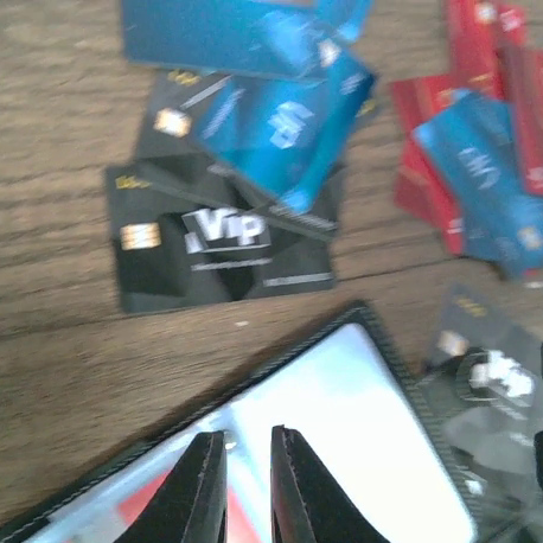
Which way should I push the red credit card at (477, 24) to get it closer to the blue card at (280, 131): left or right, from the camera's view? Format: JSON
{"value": "left"}

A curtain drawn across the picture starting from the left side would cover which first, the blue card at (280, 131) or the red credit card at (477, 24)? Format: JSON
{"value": "the blue card"}

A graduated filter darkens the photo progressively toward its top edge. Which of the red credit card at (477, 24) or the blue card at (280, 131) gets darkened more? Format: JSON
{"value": "the red credit card"}

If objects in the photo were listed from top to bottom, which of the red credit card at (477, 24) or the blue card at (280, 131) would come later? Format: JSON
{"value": "the blue card"}

